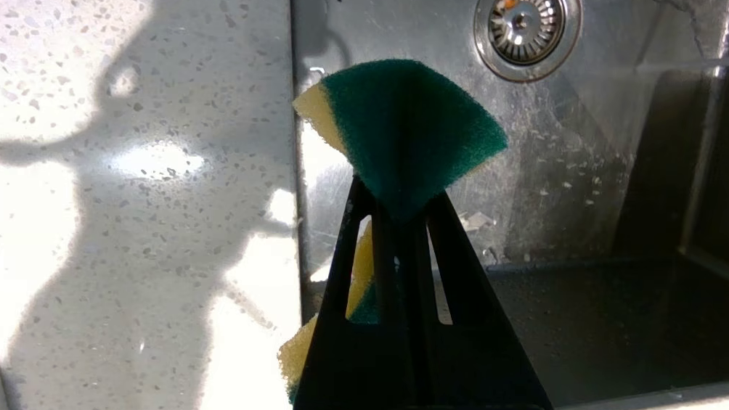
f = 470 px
Q: Please verify whether the lens is less than 100 cm from the spot at (517, 30).
A: Yes
Q: Nearer to camera: the spot at (631, 279), or the spot at (173, 112)?
A: The spot at (173, 112)
Q: Of the two, the spot at (677, 280) and the spot at (117, 401), which is closest to the camera?
A: The spot at (117, 401)
Q: Judging from the image, how far is the spot at (168, 64) from the spot at (631, 279)?
A: About 53 cm
Q: Roughly how far is the spot at (224, 73) from the spot at (677, 280) in the actual scene?
A: About 54 cm
Q: What's the distance between the spot at (173, 112) and the spot at (517, 30)?
A: About 38 cm
Q: What's the depth to the spot at (168, 64)?
A: About 21 cm
